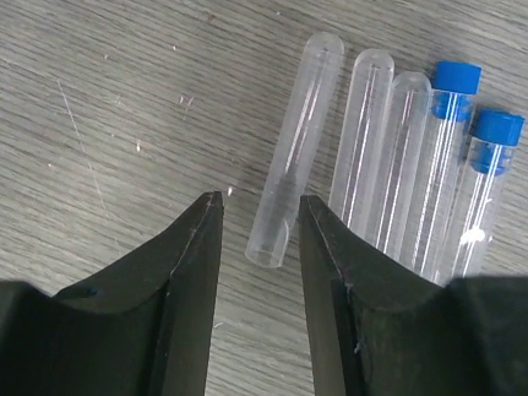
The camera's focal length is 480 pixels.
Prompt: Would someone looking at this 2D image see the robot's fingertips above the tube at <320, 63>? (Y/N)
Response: N.

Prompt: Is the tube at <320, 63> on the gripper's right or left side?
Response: The answer is right.

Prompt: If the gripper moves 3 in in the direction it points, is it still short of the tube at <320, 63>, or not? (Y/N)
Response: N

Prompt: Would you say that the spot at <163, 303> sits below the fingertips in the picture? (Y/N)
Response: Y.

